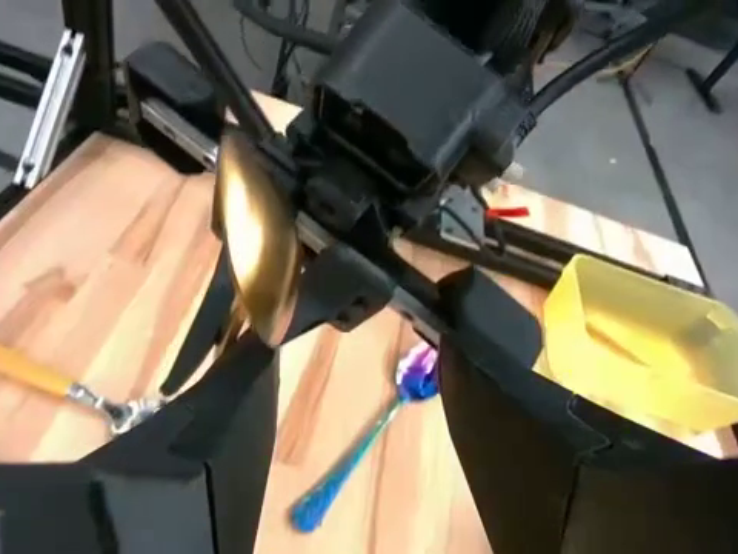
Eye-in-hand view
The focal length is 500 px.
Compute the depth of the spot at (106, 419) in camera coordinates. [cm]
about 33.7cm

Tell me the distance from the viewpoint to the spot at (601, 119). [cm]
about 313.3cm

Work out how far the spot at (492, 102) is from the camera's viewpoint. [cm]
about 14.6cm

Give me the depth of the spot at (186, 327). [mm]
about 406mm

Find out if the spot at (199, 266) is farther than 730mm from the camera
no

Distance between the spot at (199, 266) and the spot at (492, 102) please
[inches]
about 14.2in

